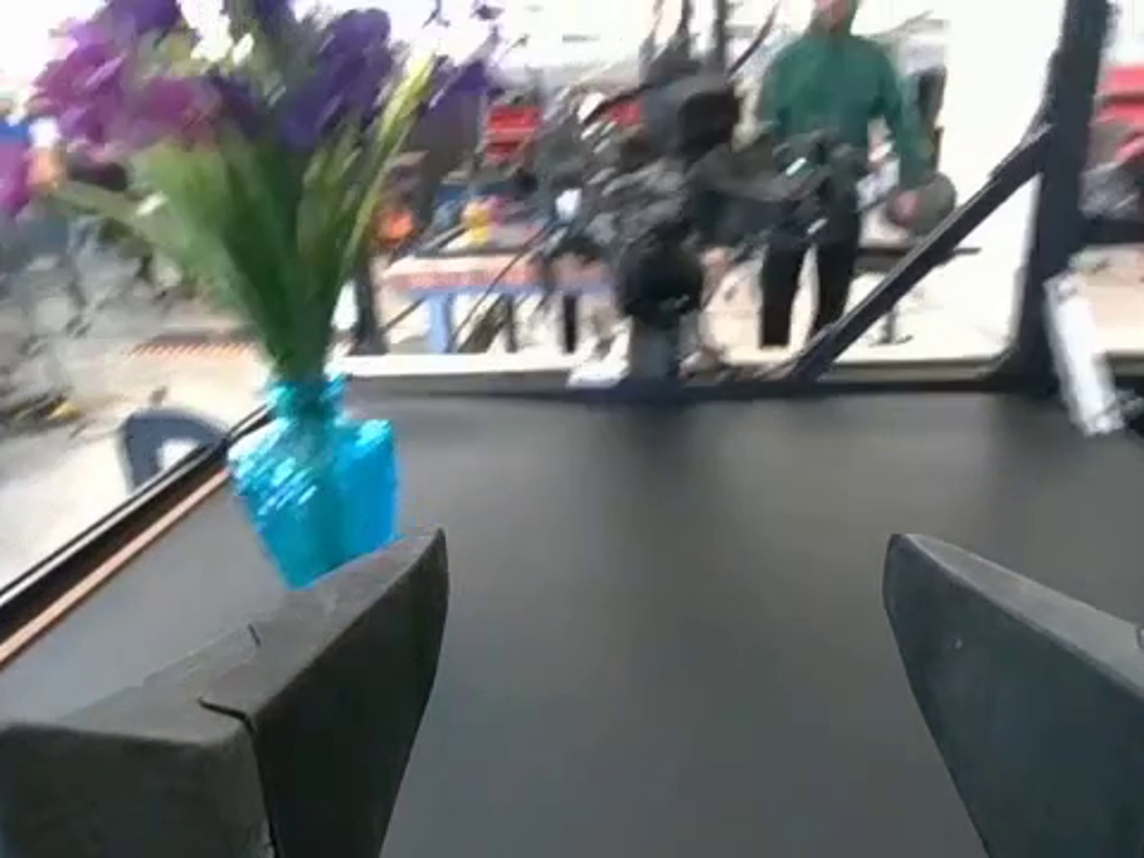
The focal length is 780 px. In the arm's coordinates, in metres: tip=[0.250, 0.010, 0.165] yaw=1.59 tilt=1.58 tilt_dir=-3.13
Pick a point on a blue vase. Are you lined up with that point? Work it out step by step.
Blue vase: at (311, 465)
Where the gripper would land if lowered vertically: below the image
Offset right in the image ≈ -0.174 m
Offset up in the image ≈ 0.287 m
Image right, in the arm's axes = (cos(yaw), sin(yaw)) = (cos(1.59), sin(1.59)) = (-0.019, 1.000)
Image up, in the arm's axes = (-sin(yaw), cos(yaw)) = (-1.000, -0.019)
Move = offset right × image right + offset up × image up = -0.174 × (-0.019, 1.000) + 0.287 × (-1.000, -0.019) = (-0.284, -0.179) m
New position = tip + move = (0.250, 0.010) + (-0.284, -0.179) = (-0.034, -0.169) m
Distance to move = √((-0.284)² + (-0.179)²) = 0.336 m
Lined up (within 0.02 m)? 0.336 ≥ 0.02, so no
